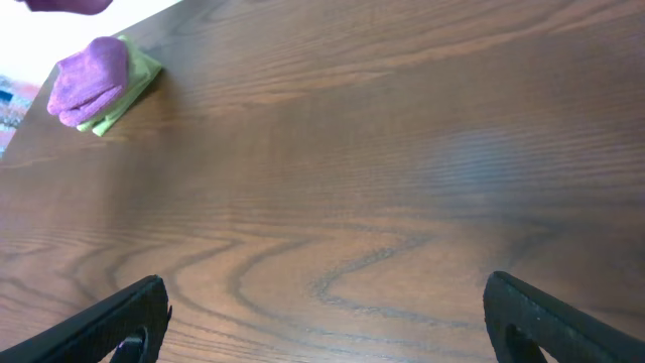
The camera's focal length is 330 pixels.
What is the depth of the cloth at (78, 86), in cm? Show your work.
True size ≈ 15.5 cm
Endpoints: (47, 106), (127, 57)
Size in the image = √((127 − 47)² + (106 − 57)²) = 94 px
Depth = focal length × true size ÷ size in the image = 330 × 15.5 ÷ 94 = 54.4 cm
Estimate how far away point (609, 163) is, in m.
0.226
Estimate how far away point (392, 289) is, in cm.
25.6
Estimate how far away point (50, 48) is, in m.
0.898
